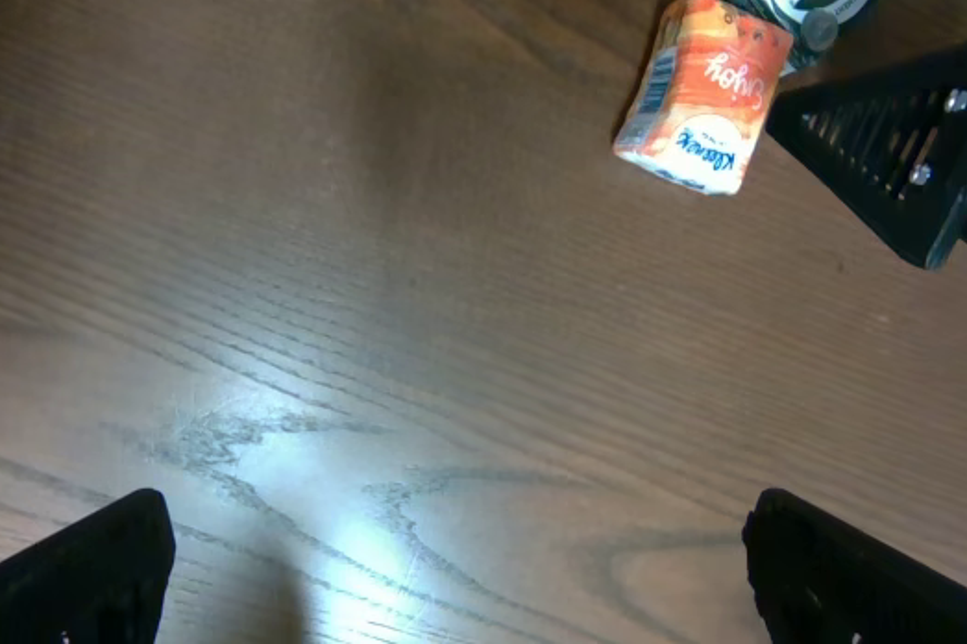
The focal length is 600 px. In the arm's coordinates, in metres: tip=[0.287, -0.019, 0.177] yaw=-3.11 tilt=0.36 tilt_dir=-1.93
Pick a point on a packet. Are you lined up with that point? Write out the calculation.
Packet: pixel (694, 124)
Spot straight below the gripper: (392, 337)
Offset right in the image ≈ 0.125 m
Offset up in the image ≈ 0.093 m
Image right, in the arm's axes = (cos(yaw), sin(yaw)) = (cos(-3.11), sin(-3.11)) = (-1.000, -0.032)
Image up, in the arm's axes = (-sin(yaw), cos(yaw)) = (0.032, -1.000)
Move = offset right × image right + offset up × image up = 0.125 × (-1.000, -0.032) + 0.093 × (0.032, -1.000) = (-0.122, -0.097) m
New position = tip + move = (0.287, -0.019) + (-0.122, -0.097) = (0.165, -0.116) m
Distance to move = √((-0.122)² + (-0.097)²) = 0.156 m
Lined up (within 0.02 m)? 0.156 ≥ 0.02, so no
